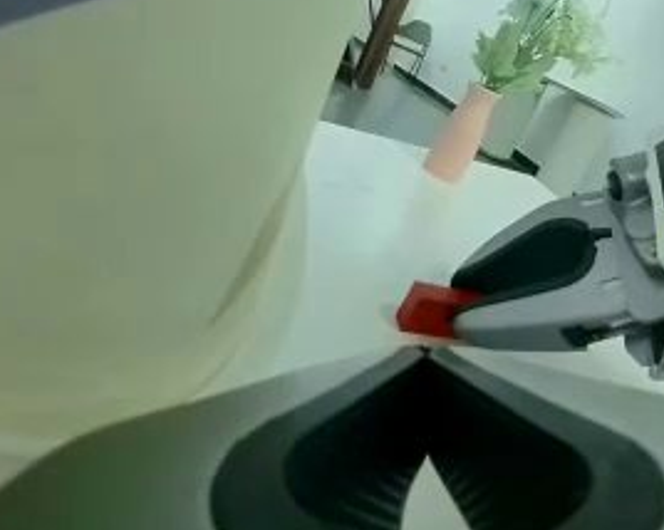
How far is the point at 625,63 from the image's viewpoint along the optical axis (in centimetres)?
177.8

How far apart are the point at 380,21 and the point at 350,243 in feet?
9.444

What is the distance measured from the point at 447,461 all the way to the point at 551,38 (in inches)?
16.61

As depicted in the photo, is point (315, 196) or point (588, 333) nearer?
point (588, 333)

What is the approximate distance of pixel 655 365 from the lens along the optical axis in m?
0.153

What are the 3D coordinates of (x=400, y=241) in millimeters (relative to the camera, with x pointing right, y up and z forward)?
(55, 18, 302)

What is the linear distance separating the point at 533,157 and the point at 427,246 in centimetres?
273.8

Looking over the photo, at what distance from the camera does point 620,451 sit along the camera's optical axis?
5.2 cm

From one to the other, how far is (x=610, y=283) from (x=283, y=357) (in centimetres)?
16.0

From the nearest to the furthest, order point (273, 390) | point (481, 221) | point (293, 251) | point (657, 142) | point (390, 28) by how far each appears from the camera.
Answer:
point (273, 390), point (657, 142), point (293, 251), point (481, 221), point (390, 28)

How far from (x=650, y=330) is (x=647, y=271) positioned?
1.57 inches

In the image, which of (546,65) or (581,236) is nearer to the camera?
(581,236)

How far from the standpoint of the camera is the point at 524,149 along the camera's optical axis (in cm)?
255.3

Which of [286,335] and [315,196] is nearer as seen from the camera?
[286,335]

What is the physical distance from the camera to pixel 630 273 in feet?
0.464

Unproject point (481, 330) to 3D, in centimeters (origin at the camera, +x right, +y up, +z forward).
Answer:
(7.7, -3.7, 19.1)

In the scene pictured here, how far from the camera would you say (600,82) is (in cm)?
196.9

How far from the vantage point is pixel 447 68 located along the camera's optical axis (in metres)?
3.353

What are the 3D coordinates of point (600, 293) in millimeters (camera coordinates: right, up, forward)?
(125, -20, 152)

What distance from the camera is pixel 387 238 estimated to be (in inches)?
11.71

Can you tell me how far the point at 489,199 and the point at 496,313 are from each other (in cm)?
30.5

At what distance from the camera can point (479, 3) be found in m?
2.876

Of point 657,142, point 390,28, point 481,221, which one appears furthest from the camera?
point 390,28
